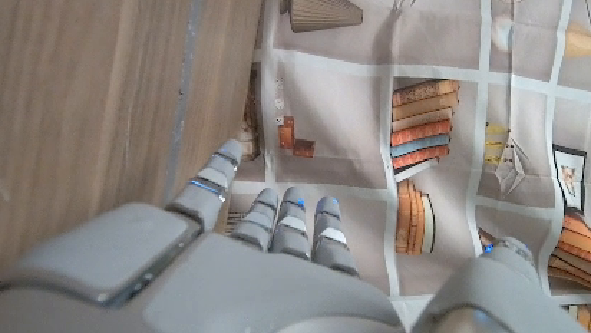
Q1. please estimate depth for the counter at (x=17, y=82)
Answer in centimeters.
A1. ~10.7 cm.

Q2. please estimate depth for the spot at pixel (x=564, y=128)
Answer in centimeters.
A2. ~52.0 cm.

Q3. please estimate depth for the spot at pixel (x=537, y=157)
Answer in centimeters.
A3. ~49.2 cm.

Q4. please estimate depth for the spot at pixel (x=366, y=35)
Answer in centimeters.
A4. ~52.1 cm.

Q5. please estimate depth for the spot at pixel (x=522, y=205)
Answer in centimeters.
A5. ~50.0 cm.

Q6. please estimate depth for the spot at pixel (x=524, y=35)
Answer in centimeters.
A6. ~50.0 cm.

